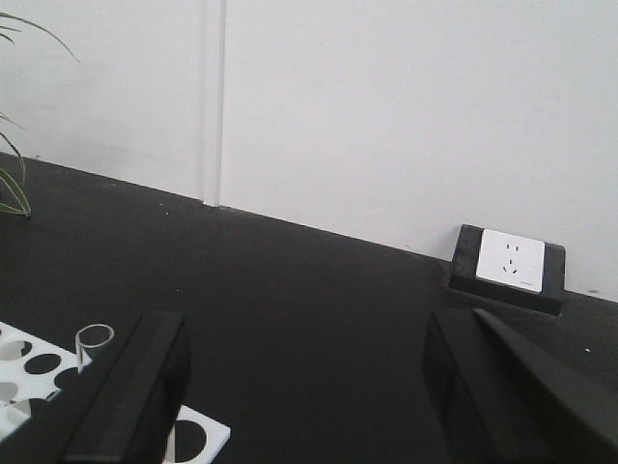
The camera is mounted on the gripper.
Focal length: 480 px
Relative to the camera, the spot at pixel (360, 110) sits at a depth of 0.74 m.
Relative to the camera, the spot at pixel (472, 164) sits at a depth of 0.71 m.
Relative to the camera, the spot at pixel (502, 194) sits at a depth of 0.71 m.
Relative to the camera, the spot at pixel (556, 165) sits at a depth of 0.67 m.
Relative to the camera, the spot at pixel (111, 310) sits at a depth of 0.56 m.
